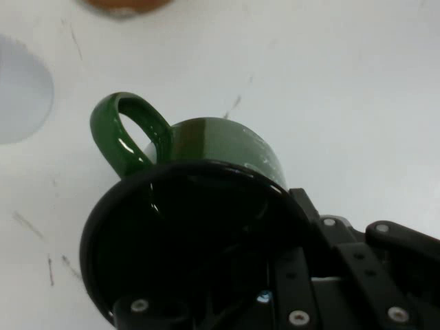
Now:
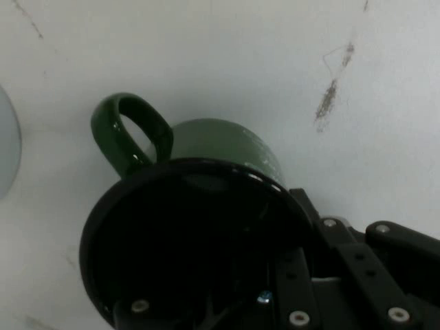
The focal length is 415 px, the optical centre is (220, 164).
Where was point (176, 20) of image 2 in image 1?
[153, 62]
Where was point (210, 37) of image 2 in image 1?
[168, 75]
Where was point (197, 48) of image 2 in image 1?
[160, 79]
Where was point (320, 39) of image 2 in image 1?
[224, 89]
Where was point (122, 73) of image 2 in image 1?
[117, 83]
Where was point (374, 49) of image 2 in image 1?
[251, 101]
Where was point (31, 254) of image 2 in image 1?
[33, 172]
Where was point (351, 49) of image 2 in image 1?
[239, 98]
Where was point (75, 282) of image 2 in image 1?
[52, 196]
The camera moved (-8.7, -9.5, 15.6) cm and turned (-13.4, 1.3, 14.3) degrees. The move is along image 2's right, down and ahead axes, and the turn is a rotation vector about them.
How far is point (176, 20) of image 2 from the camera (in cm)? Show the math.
Same point in image 1: (153, 62)
Lens distortion: small
With the camera's turn undone = (153, 62) rotated by (13.4, -1.3, -14.3) degrees = (99, -25)
Shift in x = 99 − 176 = -77 px
Pixels from centre = 99 − 220 = -121 px
Depth = (focal length × move right − pixels from centre × move ahead) ÷ shift = (415 × (-8.7) − (-121) × 15.6) ÷ (-77) = (-3610.5 − (-1887.6)) ÷ (-77) = -1722.9 ÷ (-77) = 22.4 cm
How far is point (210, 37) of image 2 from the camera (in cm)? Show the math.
Same point in image 1: (168, 75)
Lens distortion: small
With the camera's turn undone = (168, 75) rotated by (13.4, -1.3, -14.3) degrees = (119, -15)
Shift in x = 119 − 210 = -91 px
Pixels from centre = 119 − 220 = -101 px
Depth = (focal length × move right − pixels from centre × move ahead) ÷ shift = (415 × (-8.7) − (-101) × 15.6) ÷ (-91) = (-3610.5 − (-1575.6)) ÷ (-91) = -2034.9 ÷ (-91) = 22.4 cm
